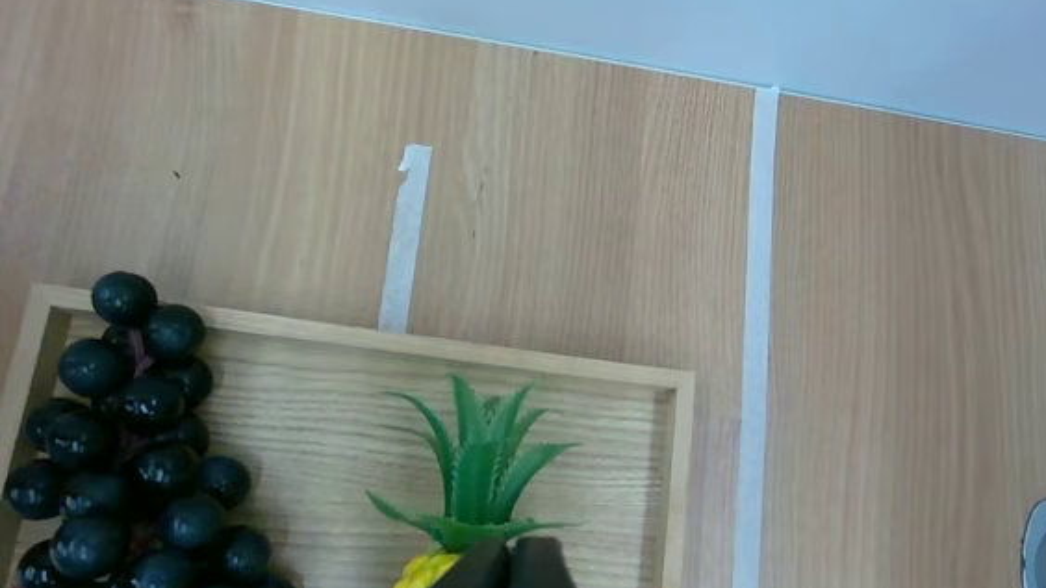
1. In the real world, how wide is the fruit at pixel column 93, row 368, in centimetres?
2.1 centimetres
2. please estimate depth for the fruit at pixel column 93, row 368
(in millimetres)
250 millimetres
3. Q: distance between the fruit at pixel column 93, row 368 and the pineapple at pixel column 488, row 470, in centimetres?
14.5 centimetres
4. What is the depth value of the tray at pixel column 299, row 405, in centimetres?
29.5 centimetres
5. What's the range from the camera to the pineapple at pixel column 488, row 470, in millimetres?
241 millimetres
